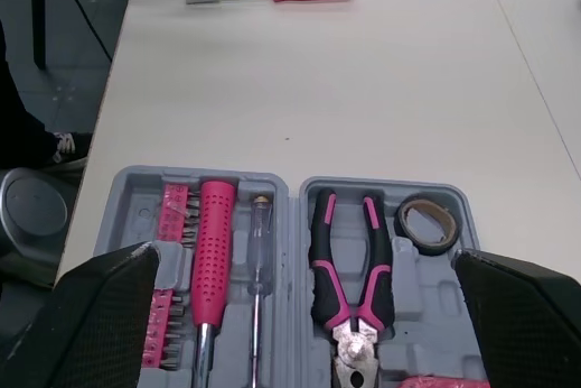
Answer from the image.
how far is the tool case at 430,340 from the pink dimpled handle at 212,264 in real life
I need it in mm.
138 millimetres
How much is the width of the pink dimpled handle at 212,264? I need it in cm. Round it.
2 centimetres
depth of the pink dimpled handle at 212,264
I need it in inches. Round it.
10 inches
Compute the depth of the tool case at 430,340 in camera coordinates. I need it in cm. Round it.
26 centimetres
